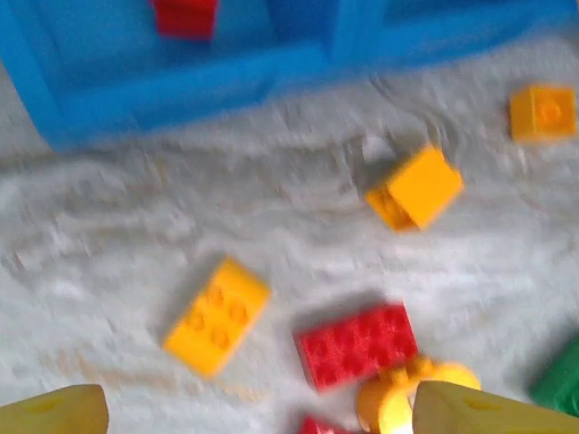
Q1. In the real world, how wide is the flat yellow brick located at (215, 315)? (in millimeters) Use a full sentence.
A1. The real-world width of the flat yellow brick located at (215, 315) is close to 32 millimeters.

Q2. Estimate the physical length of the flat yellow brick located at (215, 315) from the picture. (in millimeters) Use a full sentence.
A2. The maximum extent of the flat yellow brick located at (215, 315) is roughly 59 millimeters.

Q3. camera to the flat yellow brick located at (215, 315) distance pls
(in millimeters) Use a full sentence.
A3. Looking through the camera, the flat yellow brick located at (215, 315) is about 237 millimeters away.

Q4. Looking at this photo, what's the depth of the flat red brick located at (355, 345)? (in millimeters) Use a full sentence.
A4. The z-distance from the camera to the flat red brick located at (355, 345) is 248 millimeters.

